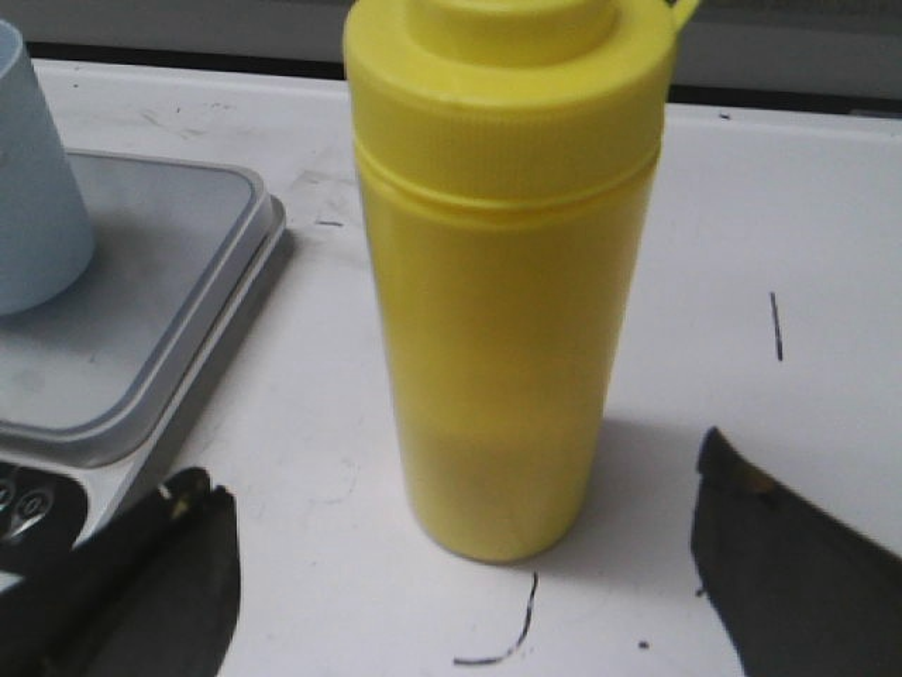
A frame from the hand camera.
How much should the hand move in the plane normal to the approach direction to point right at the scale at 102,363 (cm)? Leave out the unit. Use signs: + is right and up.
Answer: (-12.4, -2.8)
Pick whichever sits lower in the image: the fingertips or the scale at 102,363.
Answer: The fingertips.
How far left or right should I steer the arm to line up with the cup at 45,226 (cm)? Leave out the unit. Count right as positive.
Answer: -14.4
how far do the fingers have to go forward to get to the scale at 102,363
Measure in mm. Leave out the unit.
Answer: 124
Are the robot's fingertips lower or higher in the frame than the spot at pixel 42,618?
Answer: Higher.
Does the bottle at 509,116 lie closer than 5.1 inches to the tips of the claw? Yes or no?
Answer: Yes.
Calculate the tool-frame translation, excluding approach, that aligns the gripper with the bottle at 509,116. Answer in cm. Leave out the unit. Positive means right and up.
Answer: (0.7, 6.3)
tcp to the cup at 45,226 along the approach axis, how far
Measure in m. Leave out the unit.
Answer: 0.141
